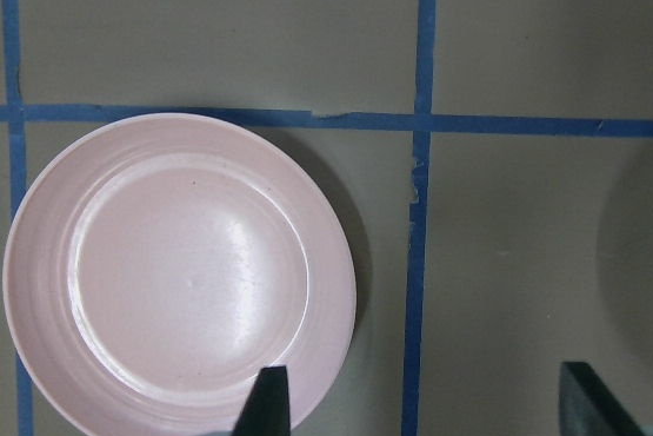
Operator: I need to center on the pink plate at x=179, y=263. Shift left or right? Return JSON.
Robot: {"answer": "left"}
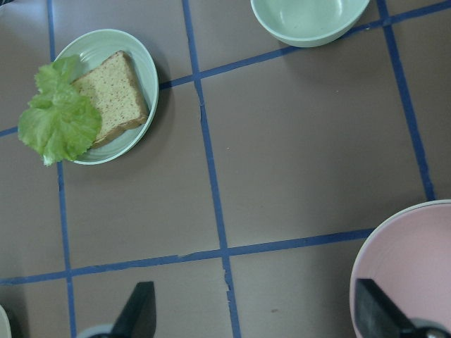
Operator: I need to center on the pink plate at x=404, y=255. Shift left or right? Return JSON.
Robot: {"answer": "right"}
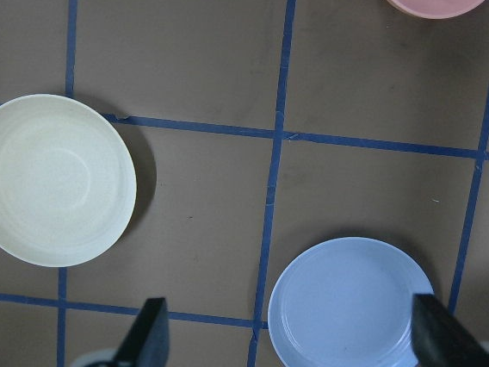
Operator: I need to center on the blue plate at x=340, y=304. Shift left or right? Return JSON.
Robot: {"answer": "right"}
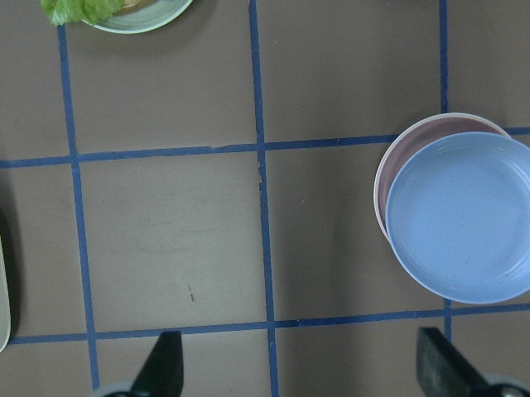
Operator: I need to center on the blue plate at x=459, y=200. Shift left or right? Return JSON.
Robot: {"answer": "right"}
